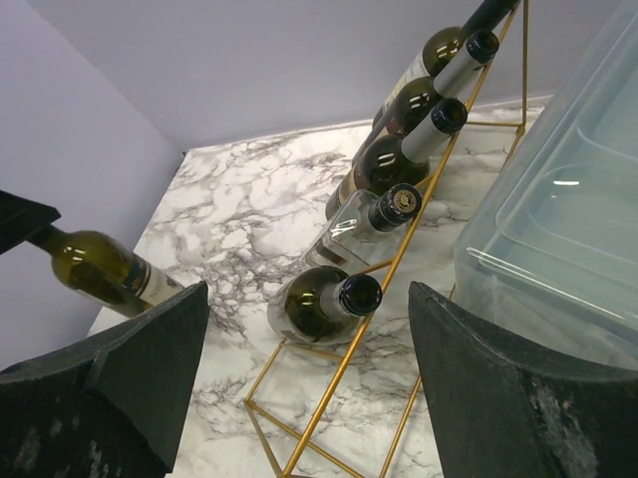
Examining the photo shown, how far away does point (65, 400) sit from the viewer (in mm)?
67

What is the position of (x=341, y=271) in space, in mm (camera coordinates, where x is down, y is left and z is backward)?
(27, -18, -363)

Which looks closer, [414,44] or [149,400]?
[149,400]

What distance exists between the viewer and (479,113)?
620mm

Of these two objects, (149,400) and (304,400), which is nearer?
(149,400)

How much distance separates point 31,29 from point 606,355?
948 mm

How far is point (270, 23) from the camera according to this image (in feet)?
2.017

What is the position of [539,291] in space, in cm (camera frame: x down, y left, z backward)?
(3.2, -14.1, -25.1)

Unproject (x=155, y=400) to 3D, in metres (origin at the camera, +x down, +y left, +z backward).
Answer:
(0.042, 0.044, -0.101)

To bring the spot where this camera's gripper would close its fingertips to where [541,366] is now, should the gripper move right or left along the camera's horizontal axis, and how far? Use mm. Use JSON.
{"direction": "right", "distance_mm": 45}

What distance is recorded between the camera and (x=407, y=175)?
15.42 inches

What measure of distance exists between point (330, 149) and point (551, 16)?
14.96 inches

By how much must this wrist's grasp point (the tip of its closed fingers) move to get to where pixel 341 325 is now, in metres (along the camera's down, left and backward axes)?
(0.053, -0.023, -0.192)

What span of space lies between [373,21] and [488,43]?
0.274 meters

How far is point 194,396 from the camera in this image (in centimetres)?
55.8

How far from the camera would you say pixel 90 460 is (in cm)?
7.5

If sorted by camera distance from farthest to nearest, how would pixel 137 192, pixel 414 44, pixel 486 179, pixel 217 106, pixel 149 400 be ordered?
pixel 137 192
pixel 217 106
pixel 414 44
pixel 486 179
pixel 149 400

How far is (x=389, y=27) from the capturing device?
0.571 metres

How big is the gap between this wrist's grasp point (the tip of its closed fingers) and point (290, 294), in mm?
219

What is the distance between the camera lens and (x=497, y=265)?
26.7 cm

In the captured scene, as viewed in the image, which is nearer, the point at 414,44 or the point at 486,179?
the point at 486,179

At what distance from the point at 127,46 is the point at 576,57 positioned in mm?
754

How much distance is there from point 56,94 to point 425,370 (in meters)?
0.863

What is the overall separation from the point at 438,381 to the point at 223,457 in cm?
47.5

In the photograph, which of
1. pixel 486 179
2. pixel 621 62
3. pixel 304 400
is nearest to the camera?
pixel 621 62

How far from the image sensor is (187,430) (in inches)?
21.05

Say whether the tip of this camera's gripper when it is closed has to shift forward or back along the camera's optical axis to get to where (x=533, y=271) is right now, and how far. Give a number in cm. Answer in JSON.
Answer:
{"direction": "forward", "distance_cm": 10.3}
